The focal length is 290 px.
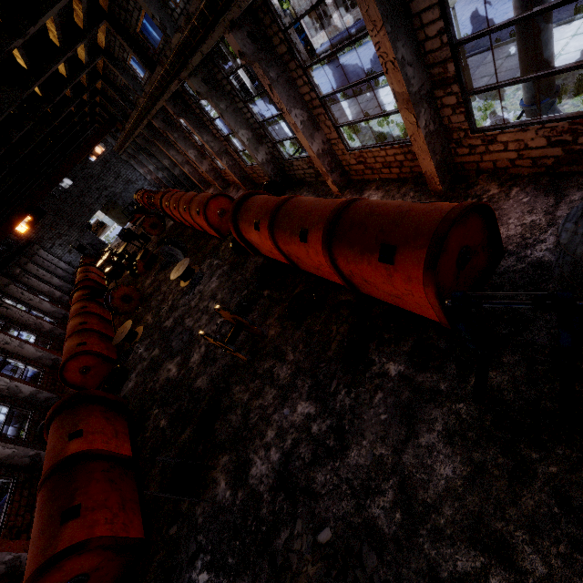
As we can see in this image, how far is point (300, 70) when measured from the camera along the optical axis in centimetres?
919

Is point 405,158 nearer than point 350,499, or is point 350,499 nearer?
point 350,499

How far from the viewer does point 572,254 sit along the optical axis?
4340 mm

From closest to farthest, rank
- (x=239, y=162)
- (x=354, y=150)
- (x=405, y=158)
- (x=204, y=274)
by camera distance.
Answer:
(x=405, y=158) → (x=354, y=150) → (x=204, y=274) → (x=239, y=162)

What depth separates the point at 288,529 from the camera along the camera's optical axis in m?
5.91

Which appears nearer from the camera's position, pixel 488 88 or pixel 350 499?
pixel 350 499

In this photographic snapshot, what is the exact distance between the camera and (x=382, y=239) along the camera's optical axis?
6.13 metres

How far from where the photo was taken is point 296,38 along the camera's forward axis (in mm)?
30578

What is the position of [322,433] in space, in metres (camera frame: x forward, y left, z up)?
(6.66, -0.70, -3.24)

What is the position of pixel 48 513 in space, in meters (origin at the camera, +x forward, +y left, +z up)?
(7.54, 6.28, -5.74)

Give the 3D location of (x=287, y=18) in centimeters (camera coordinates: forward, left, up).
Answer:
(2953, 42, 2764)

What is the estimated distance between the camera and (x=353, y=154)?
1080cm

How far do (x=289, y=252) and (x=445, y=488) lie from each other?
726cm

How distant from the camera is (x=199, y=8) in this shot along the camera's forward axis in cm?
837

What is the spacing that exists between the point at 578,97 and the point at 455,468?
10673mm

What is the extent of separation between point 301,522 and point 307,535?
0.26m

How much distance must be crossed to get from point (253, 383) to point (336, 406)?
9.79 feet

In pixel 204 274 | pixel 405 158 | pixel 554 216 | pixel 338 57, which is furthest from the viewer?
pixel 338 57

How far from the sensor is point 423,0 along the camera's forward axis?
5.77 m

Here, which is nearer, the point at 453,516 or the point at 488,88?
the point at 453,516

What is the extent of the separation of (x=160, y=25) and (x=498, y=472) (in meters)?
16.5

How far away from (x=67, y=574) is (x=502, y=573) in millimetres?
8908

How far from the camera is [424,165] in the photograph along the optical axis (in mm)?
8070
